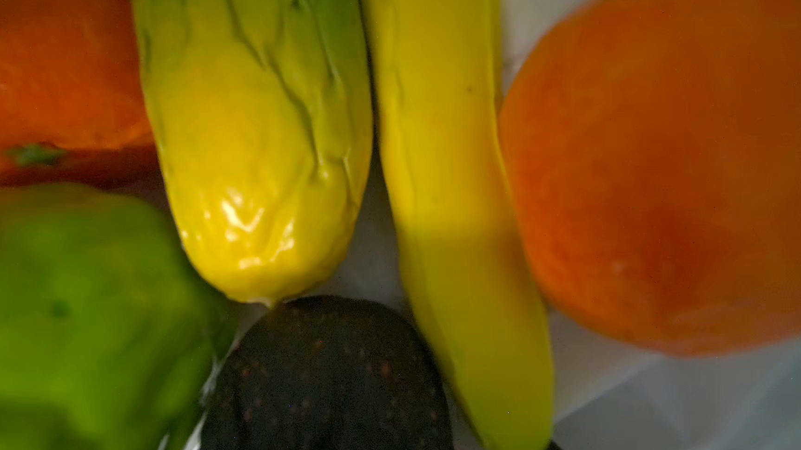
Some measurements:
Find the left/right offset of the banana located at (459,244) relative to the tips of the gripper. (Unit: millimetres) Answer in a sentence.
The arm's lateral step to align the jaws with the banana located at (459,244) is 19 mm right.
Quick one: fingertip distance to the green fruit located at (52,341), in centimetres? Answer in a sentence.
The straight-line distance between the gripper tips and the green fruit located at (52,341) is 7.6 cm.
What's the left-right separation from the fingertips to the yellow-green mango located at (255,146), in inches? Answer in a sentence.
The lateral shift required before the jaws line up with the yellow-green mango located at (255,146) is 0.8 in left.
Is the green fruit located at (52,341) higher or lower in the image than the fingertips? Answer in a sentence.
The green fruit located at (52,341) is higher in the image.
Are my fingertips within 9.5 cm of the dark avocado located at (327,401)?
yes
